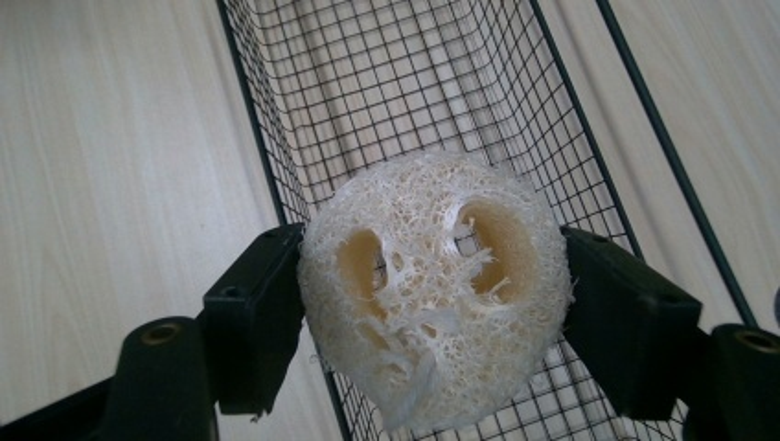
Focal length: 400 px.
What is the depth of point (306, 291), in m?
0.087
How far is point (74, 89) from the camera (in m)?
0.274
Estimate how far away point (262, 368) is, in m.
0.070
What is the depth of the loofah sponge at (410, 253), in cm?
8.2
